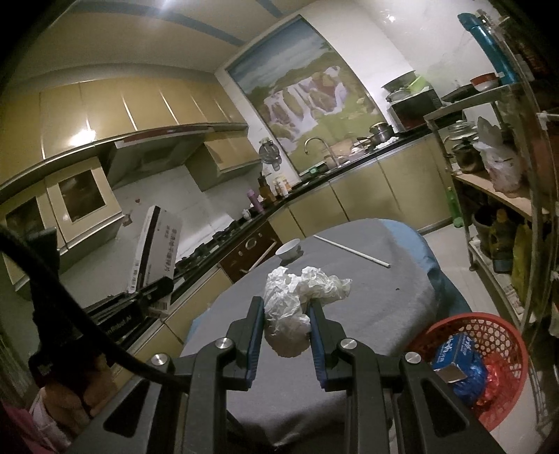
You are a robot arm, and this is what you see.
> What's farther from the viewpoint: the spot at x=192, y=258 or the crumpled white tissue wad at x=297, y=307?
the spot at x=192, y=258
> In this image, is the spot at x=418, y=194 over 300 cm away from the camera? (yes/no)
no
> Between the crumpled white tissue wad at x=297, y=307 and the spot at x=263, y=100, how far is it?
about 255.3 cm
> Where along the depth axis is the spot at x=314, y=339, counting from the camera?
about 9.3 cm
> What depth would a depth sensor at the camera report for the spot at x=217, y=76?
about 196.6 cm
> how far away is the spot at x=193, y=332 from the camera in this shot
about 76.1 cm
> How far away from the viewer does the spot at x=263, y=100 sit?
about 201.8 cm
> How long would a straight line from the spot at x=193, y=332 to the spot at x=217, y=76 be?
about 278.4 cm
